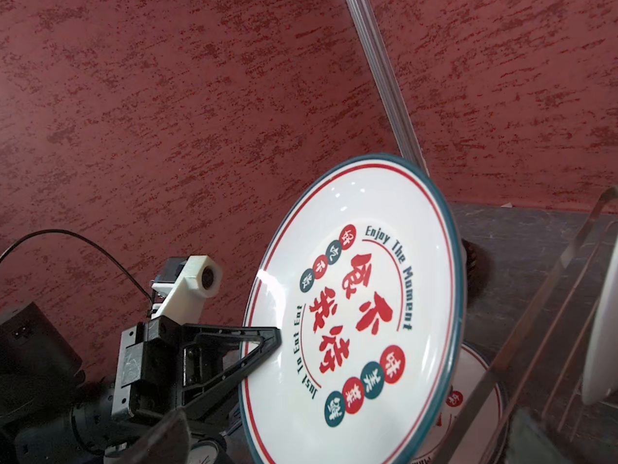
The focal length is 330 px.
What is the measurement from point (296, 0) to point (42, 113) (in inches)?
19.21

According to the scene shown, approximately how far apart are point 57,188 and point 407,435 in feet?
2.158

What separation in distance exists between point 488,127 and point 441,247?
54.9 centimetres

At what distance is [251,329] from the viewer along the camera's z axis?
268mm

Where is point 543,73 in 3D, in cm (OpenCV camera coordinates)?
(35.1, -22.0, 46.1)

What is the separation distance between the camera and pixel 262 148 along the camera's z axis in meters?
0.700

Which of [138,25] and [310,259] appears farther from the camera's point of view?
[138,25]

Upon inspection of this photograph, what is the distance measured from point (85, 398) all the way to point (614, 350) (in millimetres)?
360

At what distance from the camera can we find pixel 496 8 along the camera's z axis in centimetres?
47.7

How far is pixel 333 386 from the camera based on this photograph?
19.8 centimetres

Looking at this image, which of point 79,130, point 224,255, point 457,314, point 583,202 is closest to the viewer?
point 457,314

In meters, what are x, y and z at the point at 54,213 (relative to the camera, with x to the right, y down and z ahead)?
(-0.413, -0.026, 0.596)

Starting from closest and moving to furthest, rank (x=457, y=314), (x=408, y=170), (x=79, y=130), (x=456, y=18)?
(x=457, y=314)
(x=408, y=170)
(x=456, y=18)
(x=79, y=130)

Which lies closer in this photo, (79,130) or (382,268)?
(382,268)

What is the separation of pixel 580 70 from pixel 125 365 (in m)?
0.601

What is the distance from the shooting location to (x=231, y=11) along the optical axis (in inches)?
25.69

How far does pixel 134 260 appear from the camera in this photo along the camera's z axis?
0.643 meters

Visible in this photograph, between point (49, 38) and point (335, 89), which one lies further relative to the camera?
point (335, 89)

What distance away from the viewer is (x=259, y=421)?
0.741ft

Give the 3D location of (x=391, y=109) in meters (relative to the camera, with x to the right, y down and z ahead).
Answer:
(0.203, -0.272, 0.777)

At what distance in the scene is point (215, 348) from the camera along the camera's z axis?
11.02 inches

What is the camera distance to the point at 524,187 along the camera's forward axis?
1.914ft

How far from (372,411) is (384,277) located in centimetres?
6.9
